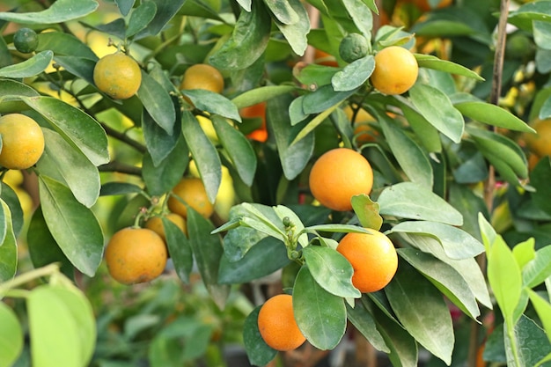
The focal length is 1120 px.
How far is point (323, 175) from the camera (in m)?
0.79
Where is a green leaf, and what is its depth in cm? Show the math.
Position in the image: (422, 311)
Edges: (399, 265), (451, 361)
Size in the image = sqrt((451 - 399)^2 + (361 - 265)^2) = 109 px
Physical size ≈ 7.4 cm
Distance from the camera = focal length * physical size / size in the image = 1120 * 7.4 / 109 = 76.0 cm
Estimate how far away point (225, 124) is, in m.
0.83
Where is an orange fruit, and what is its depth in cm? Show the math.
Position in the image: (340, 178)
Edges: (313, 196), (366, 160)
Size in the image = sqrt((366 - 313)^2 + (196 - 160)^2) = 64 px
Physical size ≈ 4.5 cm
Distance from the camera = focal length * physical size / size in the image = 1120 * 4.5 / 64 = 78.8 cm
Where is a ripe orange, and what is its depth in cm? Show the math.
Position in the image: (370, 260)
Edges: (356, 233), (384, 287)
Size in the image = sqrt((384 - 356)^2 + (287 - 233)^2) = 61 px
Physical size ≈ 3.8 cm
Distance from the camera = focal length * physical size / size in the image = 1120 * 3.8 / 61 = 69.8 cm
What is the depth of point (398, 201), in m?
0.76
